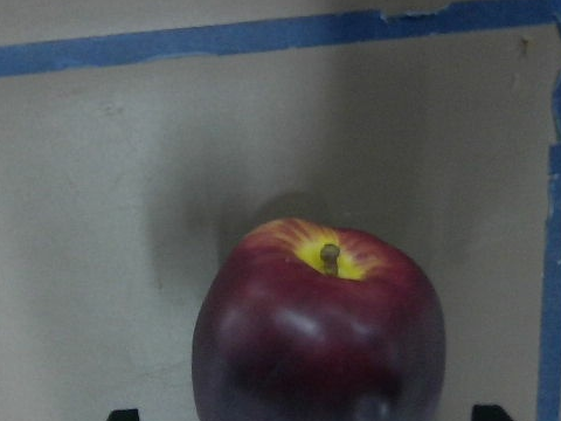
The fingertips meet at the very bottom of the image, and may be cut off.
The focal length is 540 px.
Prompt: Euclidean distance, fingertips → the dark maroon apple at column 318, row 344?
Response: 3.2cm

